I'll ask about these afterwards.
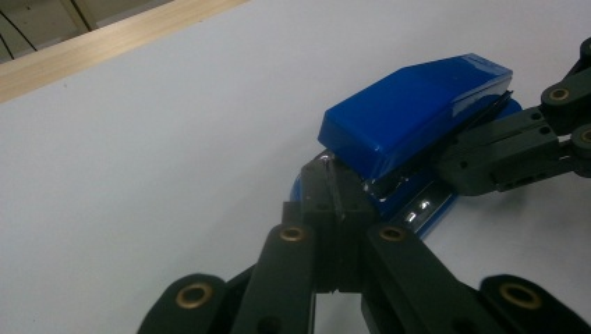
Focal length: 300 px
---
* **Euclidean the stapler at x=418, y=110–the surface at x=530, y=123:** 4.6 centimeters
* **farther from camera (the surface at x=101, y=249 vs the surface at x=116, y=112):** the surface at x=116, y=112
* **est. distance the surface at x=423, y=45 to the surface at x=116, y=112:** 21.3 centimeters
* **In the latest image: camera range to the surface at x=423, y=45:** 22.0 centimeters
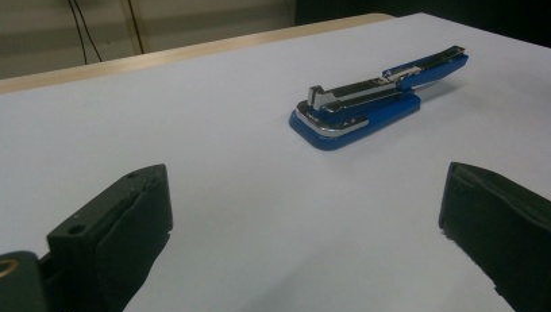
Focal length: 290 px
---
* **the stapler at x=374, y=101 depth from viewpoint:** 26.5 centimeters
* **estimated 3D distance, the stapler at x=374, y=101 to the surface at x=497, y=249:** 20.8 centimeters
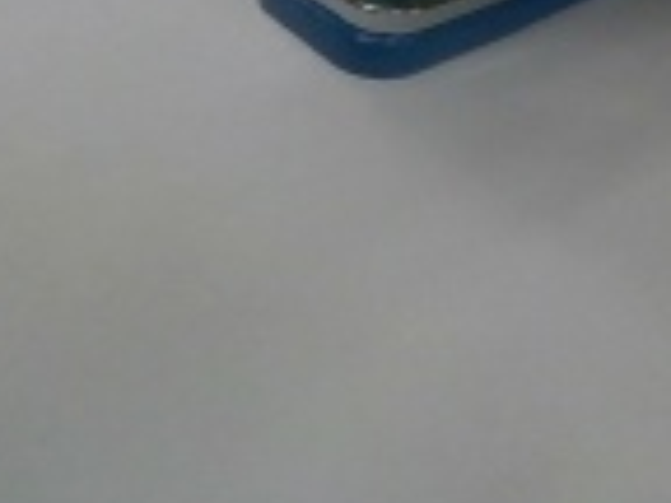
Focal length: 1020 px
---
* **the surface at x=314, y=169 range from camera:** 23.0 centimeters
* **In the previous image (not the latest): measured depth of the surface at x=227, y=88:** 31.3 centimeters
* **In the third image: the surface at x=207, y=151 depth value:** 23.1 centimeters
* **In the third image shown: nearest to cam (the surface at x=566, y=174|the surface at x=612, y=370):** the surface at x=612, y=370
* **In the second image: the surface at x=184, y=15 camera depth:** 138.2 centimeters
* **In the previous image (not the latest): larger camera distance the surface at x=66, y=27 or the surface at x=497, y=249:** the surface at x=66, y=27
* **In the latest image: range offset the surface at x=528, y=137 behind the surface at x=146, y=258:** 4.0 centimeters
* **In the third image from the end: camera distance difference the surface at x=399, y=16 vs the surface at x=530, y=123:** 13.8 centimeters
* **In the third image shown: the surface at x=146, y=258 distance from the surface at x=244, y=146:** 4.2 centimeters
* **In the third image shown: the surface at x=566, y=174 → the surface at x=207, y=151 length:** 8.2 centimeters
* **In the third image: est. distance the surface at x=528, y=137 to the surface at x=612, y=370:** 7.1 centimeters
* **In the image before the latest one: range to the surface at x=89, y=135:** 24.3 centimeters
